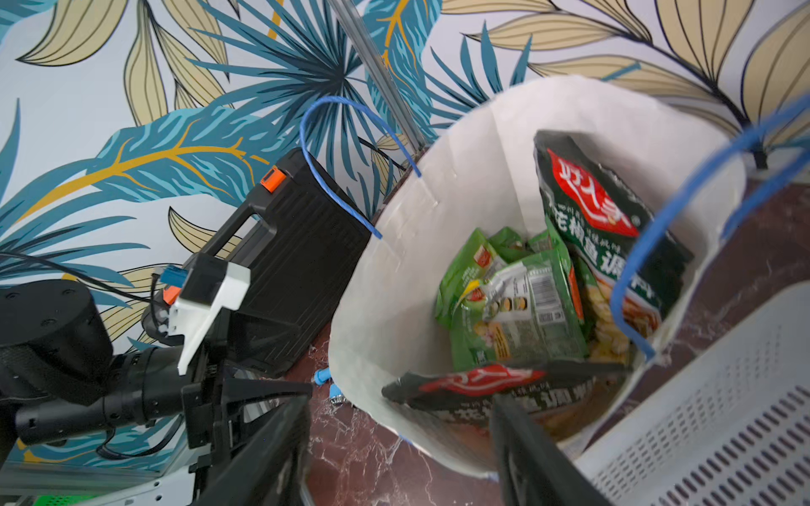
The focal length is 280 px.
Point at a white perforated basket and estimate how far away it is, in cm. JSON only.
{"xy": [713, 443], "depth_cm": 27.5}
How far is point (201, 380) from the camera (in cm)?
24.3
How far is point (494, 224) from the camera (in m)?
0.397
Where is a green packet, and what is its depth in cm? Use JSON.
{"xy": [516, 320], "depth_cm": 34.1}
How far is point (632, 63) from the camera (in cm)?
39.6
